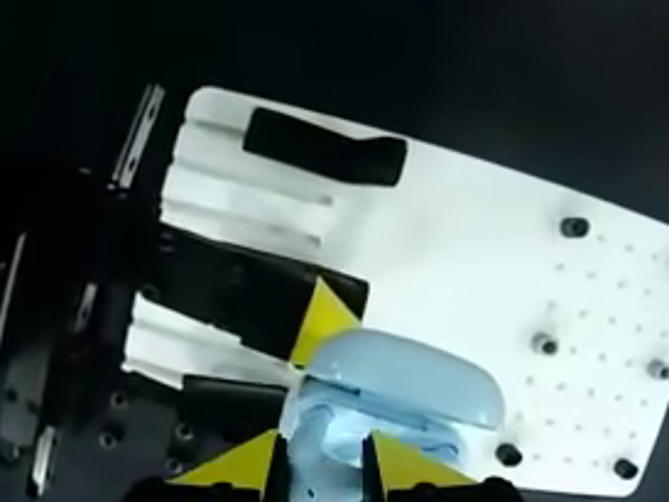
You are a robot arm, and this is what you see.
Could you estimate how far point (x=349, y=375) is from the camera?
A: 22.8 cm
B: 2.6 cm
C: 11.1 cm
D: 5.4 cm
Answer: C
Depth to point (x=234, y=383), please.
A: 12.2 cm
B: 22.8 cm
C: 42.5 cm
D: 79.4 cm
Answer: B
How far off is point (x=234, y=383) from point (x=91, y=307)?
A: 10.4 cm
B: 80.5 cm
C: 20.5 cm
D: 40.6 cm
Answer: A
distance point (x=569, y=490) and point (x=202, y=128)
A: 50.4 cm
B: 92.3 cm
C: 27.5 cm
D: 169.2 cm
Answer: C
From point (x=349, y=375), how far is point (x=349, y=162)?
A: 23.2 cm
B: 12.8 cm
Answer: B
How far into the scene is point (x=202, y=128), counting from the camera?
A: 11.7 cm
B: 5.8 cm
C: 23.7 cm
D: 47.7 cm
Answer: C
